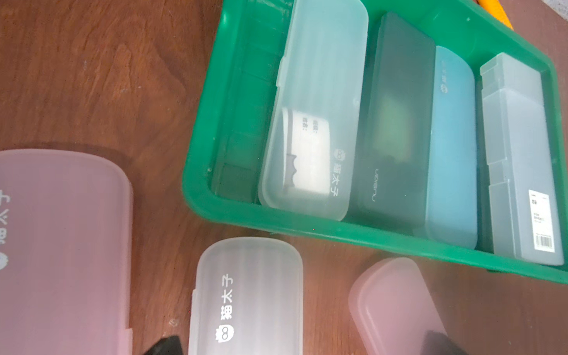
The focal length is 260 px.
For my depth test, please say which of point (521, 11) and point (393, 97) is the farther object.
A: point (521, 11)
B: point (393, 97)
A: point (521, 11)
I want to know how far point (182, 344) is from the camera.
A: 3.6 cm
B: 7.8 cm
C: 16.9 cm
C: 16.9 cm
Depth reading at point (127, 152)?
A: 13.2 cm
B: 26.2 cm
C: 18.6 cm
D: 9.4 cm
C: 18.6 cm
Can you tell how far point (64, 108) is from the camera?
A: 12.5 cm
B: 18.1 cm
B: 18.1 cm
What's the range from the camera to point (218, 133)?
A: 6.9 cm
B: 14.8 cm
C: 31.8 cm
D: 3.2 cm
B: 14.8 cm
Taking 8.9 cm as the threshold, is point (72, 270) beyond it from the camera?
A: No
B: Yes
B: Yes
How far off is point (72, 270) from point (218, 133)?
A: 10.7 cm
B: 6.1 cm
A: 10.7 cm
